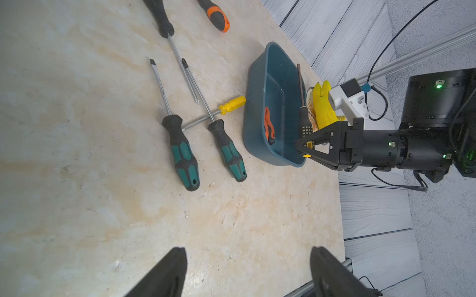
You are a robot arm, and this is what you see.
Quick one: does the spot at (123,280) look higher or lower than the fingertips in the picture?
Lower.

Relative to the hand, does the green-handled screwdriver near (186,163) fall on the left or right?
left

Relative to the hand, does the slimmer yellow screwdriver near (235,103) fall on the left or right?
left

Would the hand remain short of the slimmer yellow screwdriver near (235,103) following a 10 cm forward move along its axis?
Yes.

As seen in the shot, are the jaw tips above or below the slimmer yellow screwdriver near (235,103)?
Below.

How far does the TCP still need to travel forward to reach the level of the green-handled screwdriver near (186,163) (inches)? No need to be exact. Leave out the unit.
5

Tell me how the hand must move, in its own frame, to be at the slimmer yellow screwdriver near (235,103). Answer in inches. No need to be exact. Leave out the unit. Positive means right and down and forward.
(-1, -1, 11)

